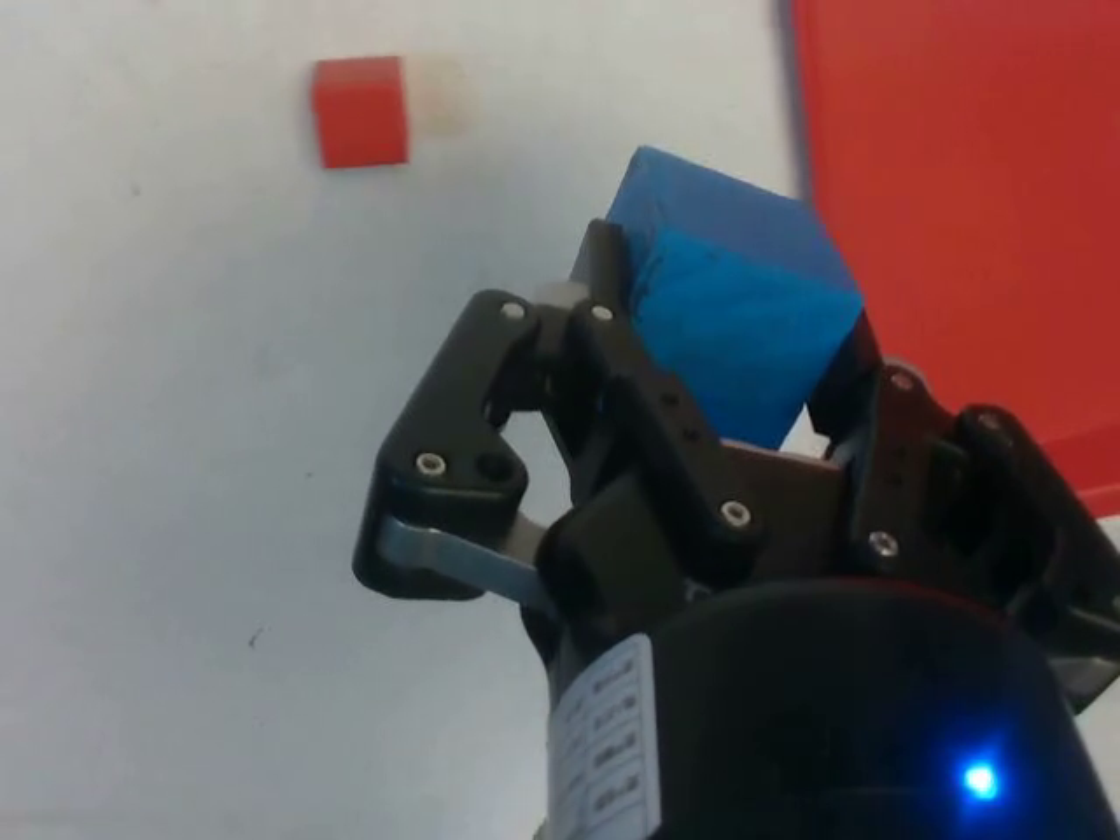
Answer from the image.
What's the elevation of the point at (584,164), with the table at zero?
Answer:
roughly 0.0 cm
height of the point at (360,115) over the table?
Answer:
roughly 2.8 cm
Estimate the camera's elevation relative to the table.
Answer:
roughly 38.1 cm
